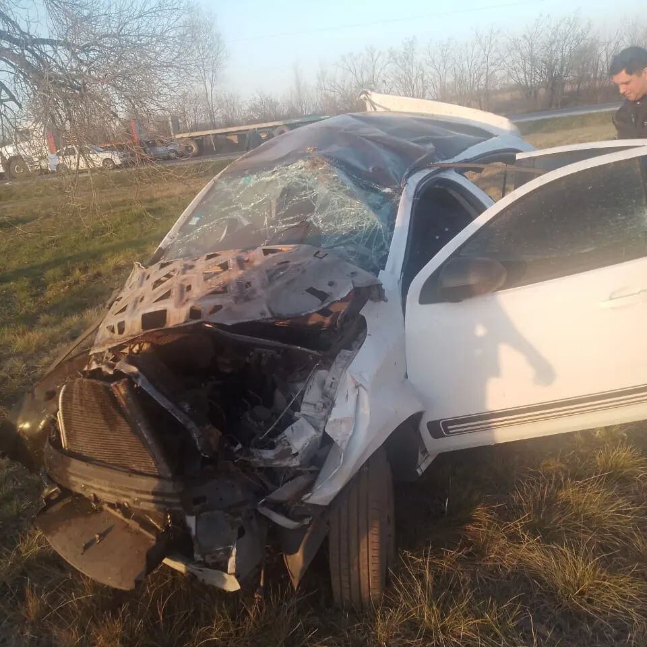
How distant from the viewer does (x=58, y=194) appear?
651 cm

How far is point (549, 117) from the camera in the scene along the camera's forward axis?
70.6 feet

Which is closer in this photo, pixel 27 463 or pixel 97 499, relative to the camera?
pixel 97 499

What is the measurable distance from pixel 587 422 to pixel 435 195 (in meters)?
2.10

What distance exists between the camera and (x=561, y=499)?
248 centimetres

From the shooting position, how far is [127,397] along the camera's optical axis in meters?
1.67

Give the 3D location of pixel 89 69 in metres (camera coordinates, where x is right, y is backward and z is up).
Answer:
(-2.72, -6.20, 2.94)

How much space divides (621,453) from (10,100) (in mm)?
7205

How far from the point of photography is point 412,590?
6.85 ft

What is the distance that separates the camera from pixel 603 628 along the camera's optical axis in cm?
192

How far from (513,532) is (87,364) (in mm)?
1940

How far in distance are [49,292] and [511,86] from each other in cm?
3147

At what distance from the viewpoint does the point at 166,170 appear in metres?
6.39

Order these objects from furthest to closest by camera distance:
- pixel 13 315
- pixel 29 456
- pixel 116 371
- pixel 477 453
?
1. pixel 13 315
2. pixel 477 453
3. pixel 29 456
4. pixel 116 371

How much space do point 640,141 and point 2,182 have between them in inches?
344

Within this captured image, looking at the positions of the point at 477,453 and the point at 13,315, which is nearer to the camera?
the point at 477,453

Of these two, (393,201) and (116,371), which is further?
(393,201)

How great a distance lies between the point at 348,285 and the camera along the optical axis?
2.15 m

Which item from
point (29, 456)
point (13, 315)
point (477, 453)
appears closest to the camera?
point (29, 456)

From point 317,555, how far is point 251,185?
2.16 m

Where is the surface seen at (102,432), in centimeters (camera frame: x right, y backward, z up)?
(-74, -179, -36)

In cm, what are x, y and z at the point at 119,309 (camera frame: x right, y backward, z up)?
(-86, -226, 6)

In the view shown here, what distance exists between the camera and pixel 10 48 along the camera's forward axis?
625cm
